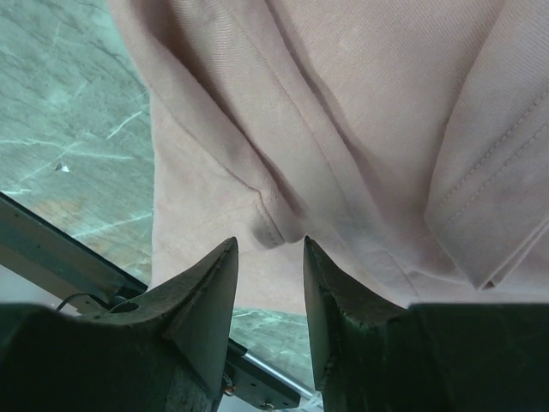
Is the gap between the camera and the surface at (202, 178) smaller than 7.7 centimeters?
No
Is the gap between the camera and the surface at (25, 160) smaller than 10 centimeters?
No
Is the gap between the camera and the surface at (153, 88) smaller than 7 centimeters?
No
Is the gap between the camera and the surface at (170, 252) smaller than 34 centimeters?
Yes
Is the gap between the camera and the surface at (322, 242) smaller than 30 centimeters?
Yes
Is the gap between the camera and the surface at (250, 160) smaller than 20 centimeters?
Yes
